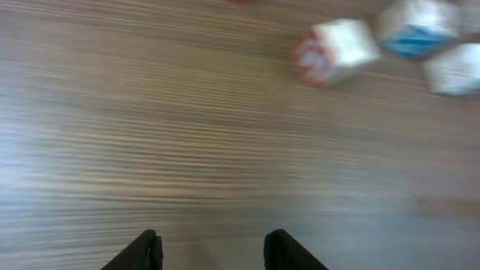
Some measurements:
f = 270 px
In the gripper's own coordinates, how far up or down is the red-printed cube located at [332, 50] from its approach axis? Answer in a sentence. The TCP, moving up or down in the end effector's frame to center on the red-printed cube located at [332, 50], needs to go 54mm up.
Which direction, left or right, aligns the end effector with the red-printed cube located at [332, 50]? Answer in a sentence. That's right.
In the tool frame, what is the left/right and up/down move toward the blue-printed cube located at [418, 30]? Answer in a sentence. The gripper should go 155mm to the right and 65mm up.
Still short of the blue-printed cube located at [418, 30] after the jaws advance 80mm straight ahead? yes
